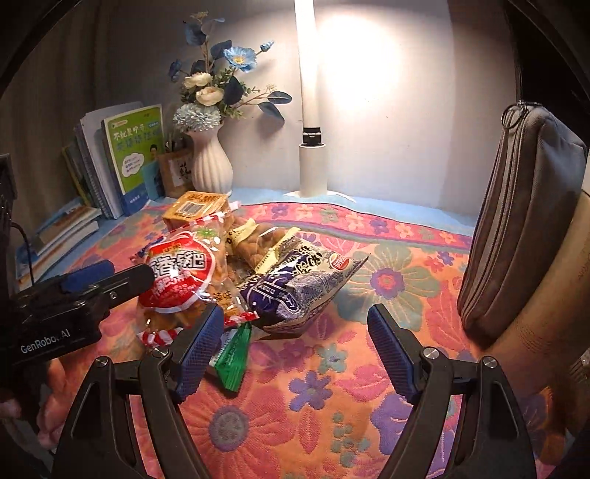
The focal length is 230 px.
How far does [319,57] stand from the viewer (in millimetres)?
312

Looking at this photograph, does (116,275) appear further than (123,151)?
No

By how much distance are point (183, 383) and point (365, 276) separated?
0.219m

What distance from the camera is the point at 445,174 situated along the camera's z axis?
35.7 centimetres

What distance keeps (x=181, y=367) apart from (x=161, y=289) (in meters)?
0.099

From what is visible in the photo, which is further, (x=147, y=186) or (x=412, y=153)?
(x=147, y=186)

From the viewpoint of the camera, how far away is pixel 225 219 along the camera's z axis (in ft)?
0.796

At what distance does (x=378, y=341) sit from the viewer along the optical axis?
99 millimetres

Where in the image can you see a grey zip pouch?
(516,220)

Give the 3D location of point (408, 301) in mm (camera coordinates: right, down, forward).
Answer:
(118, 57, 206)

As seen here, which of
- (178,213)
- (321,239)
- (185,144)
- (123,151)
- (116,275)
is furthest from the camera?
(185,144)

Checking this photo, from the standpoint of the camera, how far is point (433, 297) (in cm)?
20.4

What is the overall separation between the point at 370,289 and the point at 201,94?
0.413m

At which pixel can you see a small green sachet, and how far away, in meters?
(232, 361), 0.154 meters

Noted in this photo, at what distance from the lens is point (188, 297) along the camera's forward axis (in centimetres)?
14.7

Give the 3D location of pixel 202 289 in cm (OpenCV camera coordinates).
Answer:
(-6.5, 3.2, 15.3)

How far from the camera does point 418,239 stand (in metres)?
0.285

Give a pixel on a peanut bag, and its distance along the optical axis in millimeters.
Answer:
[258,240], 232 millimeters

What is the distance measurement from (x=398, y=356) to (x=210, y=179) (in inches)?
18.04

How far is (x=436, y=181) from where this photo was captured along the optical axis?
372 millimetres
